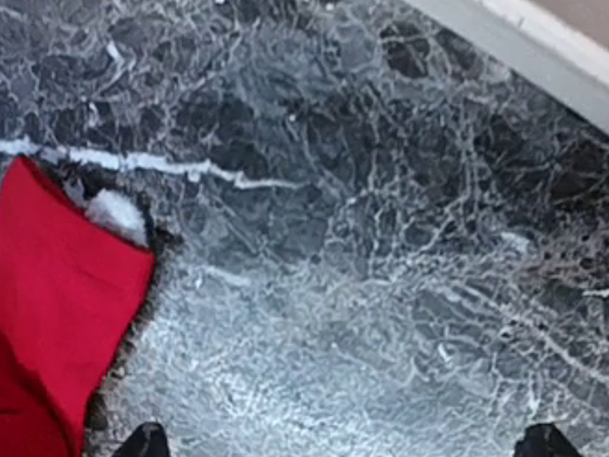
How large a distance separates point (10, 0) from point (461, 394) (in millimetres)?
234

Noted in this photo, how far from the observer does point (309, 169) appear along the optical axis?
20.1 cm

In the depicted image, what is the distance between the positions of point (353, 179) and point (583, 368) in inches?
3.62

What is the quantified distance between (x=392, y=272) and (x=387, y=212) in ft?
0.060

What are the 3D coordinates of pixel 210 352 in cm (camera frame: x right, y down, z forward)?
(-3.2, 4.2, 21.4)

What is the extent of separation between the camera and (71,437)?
0.223 metres

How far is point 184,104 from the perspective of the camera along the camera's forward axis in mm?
214

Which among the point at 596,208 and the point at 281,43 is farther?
the point at 281,43

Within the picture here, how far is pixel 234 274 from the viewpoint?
210 millimetres

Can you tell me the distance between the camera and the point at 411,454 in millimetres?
193

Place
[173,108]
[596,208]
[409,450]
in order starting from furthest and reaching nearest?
1. [173,108]
2. [409,450]
3. [596,208]

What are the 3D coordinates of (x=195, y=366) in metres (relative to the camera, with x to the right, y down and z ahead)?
(-0.038, 0.048, 0.216)

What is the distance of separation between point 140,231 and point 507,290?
0.406ft

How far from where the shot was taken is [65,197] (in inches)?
8.79

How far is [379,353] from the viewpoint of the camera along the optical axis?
7.70 inches

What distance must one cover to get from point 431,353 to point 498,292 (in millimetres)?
28

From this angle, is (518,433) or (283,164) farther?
(283,164)

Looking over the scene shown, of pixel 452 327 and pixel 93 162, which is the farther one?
pixel 93 162

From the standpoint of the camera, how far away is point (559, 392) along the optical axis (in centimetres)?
17.8

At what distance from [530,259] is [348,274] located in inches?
2.21

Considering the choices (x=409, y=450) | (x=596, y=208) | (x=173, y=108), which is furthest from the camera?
(x=173, y=108)

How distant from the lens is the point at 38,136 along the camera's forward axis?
0.236m

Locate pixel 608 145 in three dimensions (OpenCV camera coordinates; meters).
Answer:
(0.089, -0.024, 0.171)
